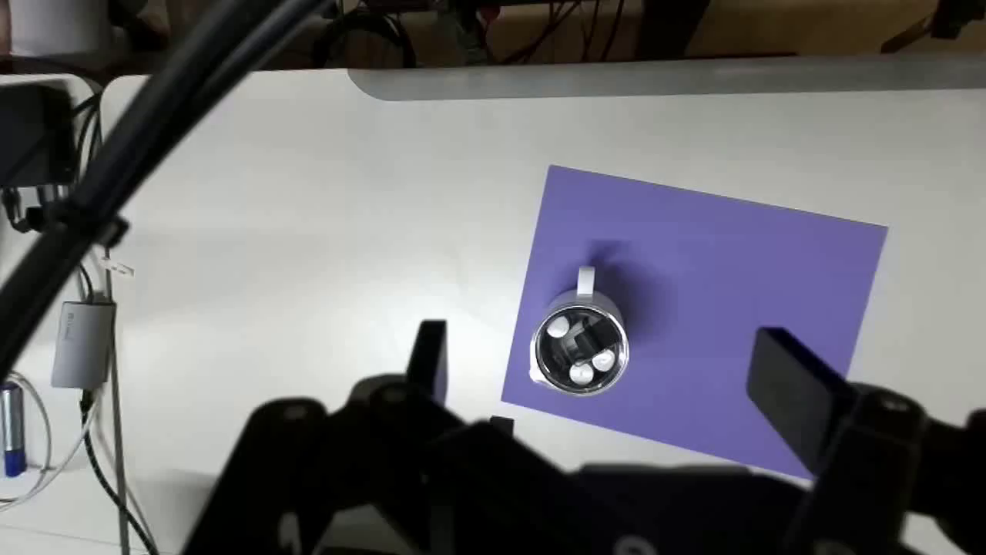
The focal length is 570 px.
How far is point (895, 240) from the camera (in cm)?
53.2
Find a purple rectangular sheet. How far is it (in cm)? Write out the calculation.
Location: (720, 267)
Edges: (525, 282), (851, 353)
Span in pixels = √((851 − 525)² + (353 − 282)²) = 334 px
Actual span ≈ 32.6 cm
Depth = focal length × actual span ÷ span in pixels = 570 × 32.6 ÷ 334 = 55.6 cm
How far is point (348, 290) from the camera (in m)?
0.633
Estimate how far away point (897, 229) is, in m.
0.531
